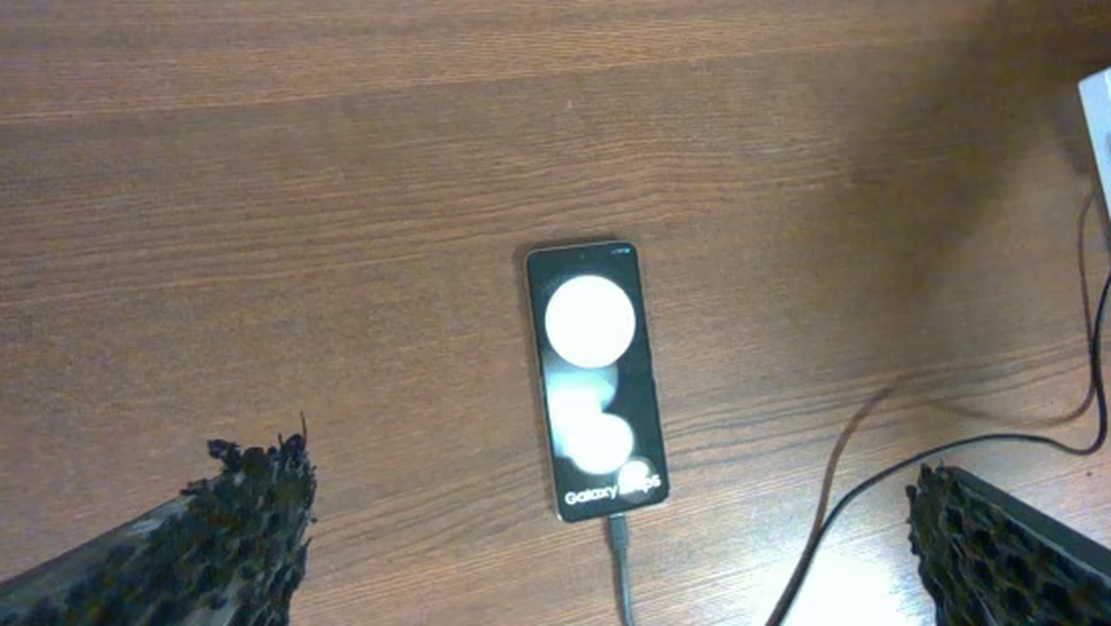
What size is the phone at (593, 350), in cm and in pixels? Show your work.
True size ≈ 16.4 cm
Edges: (579, 245), (615, 512)
Size in the image = √((615 - 579)² + (512 - 245)²) = 269 px
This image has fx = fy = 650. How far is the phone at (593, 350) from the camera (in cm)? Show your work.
Depth = focal length × true size / size in the image = 650 × 16.4 / 269 = 39.6 cm
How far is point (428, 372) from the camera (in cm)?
38.4
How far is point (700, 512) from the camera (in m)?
0.41
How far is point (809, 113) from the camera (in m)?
0.47
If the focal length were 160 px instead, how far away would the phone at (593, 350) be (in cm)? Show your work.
Depth = focal length × true size / size in the image = 160 × 16.4 / 269 = 9.8 cm
